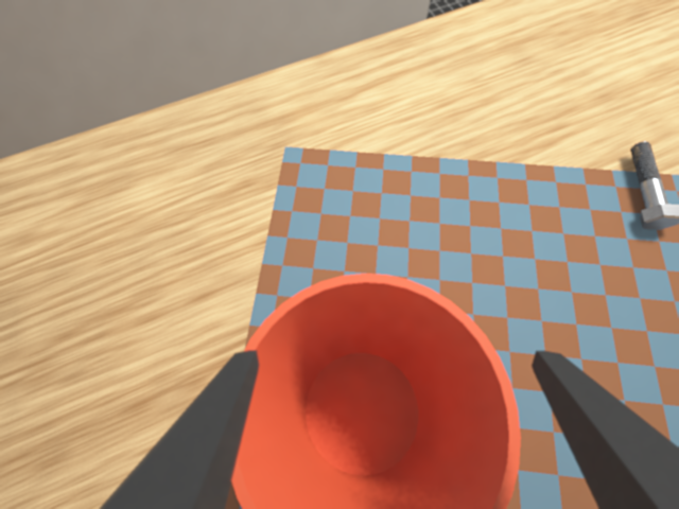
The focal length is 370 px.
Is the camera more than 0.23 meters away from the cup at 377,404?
No.
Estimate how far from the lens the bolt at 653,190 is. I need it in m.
0.204 meters.
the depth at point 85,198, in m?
0.224 meters.
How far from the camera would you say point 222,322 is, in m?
0.193 meters.
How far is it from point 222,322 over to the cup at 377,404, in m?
0.088 meters.
